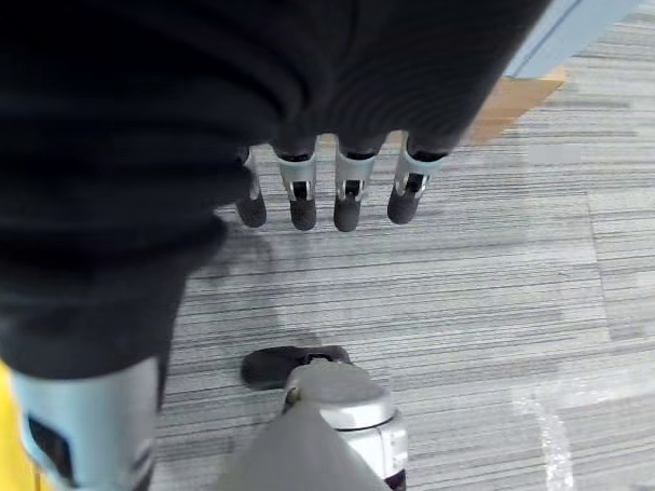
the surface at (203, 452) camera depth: 54.5 centimeters.
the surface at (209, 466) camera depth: 54.1 centimeters.
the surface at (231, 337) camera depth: 58.5 centimeters.
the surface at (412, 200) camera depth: 19.0 centimeters.
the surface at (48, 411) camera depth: 6.8 centimeters.
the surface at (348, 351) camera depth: 61.1 centimeters.
